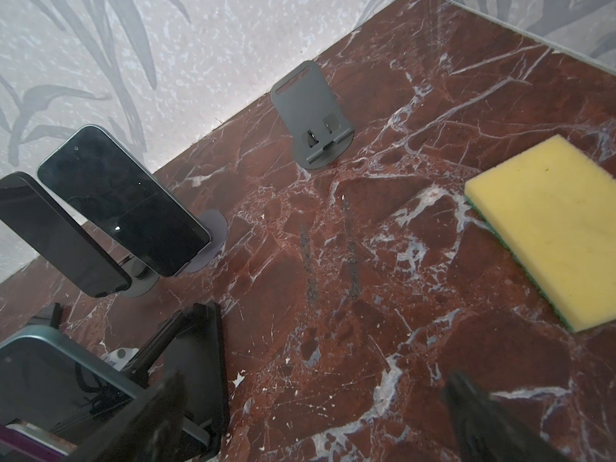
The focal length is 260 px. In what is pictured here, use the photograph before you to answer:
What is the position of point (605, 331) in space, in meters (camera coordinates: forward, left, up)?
(0.153, -0.179, -0.056)

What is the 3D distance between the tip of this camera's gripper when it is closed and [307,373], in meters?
0.14

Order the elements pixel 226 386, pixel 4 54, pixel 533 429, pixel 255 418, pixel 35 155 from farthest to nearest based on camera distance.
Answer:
pixel 35 155 > pixel 4 54 > pixel 226 386 > pixel 255 418 > pixel 533 429

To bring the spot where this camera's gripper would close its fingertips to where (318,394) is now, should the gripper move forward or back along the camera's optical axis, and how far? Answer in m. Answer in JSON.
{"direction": "forward", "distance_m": 0.111}

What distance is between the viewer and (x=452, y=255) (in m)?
0.21

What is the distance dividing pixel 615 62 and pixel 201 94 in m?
0.55

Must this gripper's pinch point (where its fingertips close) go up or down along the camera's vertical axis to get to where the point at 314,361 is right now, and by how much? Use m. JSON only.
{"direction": "down", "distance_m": 0.051}

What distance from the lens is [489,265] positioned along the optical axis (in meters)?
0.19

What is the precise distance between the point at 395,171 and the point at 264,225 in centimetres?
15.9

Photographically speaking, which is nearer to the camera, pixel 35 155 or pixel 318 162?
pixel 318 162

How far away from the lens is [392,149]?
0.28 m

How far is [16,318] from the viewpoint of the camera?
0.47 m

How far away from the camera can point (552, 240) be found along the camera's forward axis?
166mm

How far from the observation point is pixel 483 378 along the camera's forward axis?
167 millimetres

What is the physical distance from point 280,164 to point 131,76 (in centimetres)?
29.4

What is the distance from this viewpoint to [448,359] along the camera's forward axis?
0.18m

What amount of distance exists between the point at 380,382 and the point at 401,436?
3.1 cm

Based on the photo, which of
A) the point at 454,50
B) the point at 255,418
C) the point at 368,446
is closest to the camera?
the point at 368,446

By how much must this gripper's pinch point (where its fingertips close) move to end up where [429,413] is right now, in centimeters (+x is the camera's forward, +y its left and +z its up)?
(7.7, -8.1, -6.3)

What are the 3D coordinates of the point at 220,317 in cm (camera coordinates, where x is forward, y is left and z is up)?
(27.8, 9.3, -8.6)

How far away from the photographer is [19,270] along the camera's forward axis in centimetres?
56.5

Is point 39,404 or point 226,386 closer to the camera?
point 39,404

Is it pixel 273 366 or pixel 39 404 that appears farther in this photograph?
pixel 273 366

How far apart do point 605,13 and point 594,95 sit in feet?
0.37

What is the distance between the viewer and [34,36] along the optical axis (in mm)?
361

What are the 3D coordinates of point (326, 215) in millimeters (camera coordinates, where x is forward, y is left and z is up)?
(281, -20, 15)

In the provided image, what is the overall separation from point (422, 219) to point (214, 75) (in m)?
0.42
